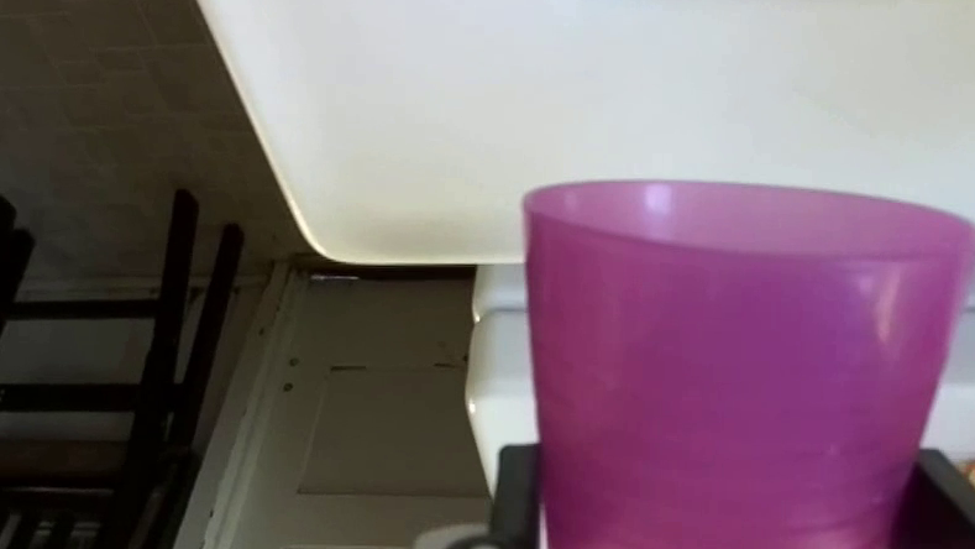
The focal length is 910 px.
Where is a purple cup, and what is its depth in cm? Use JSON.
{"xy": [744, 308], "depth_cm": 11.6}
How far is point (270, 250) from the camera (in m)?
1.598
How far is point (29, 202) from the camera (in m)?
1.525
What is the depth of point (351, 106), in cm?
22.3
